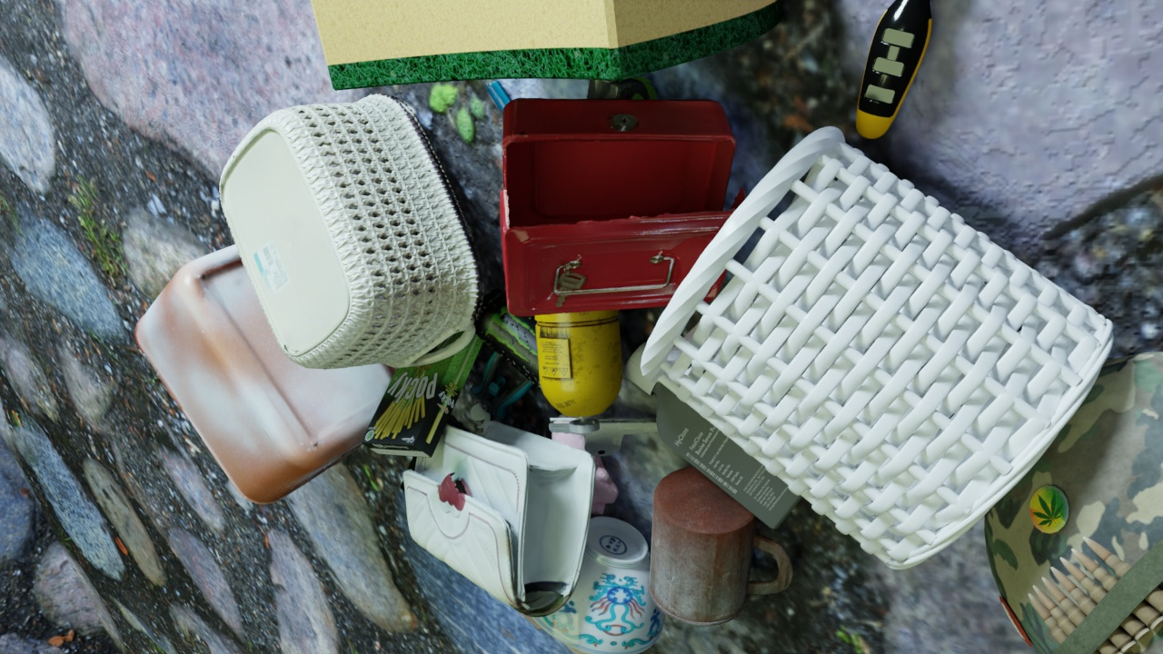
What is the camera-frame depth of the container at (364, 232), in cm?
74.3
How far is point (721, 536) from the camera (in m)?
0.664
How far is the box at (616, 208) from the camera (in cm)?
57.4
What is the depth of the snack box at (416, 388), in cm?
81.2
